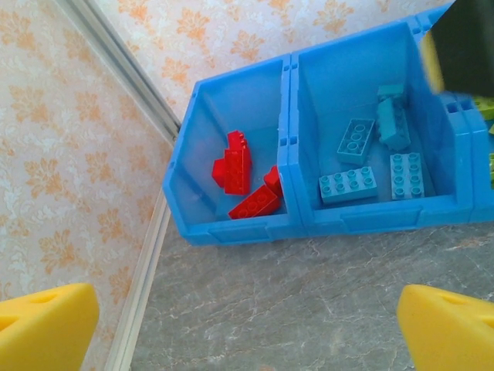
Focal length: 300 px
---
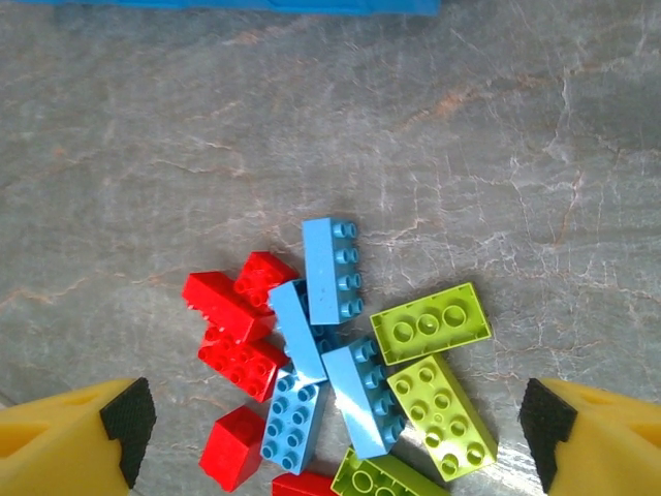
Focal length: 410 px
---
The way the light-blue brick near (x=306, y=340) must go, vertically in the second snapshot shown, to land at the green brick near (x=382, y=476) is down.
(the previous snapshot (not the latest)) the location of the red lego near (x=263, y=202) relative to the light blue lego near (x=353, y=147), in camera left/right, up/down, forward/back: 11.9 centimetres to the left, 7.3 centimetres down and 0.4 centimetres back
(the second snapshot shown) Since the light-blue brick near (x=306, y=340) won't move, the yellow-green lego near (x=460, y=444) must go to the left in the image to meet it.
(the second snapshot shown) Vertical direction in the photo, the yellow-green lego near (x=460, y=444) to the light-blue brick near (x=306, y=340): up.
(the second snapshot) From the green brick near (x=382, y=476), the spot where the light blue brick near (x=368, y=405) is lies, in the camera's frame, 1.0 centimetres to the left, 4.9 centimetres up and 1.4 centimetres back.
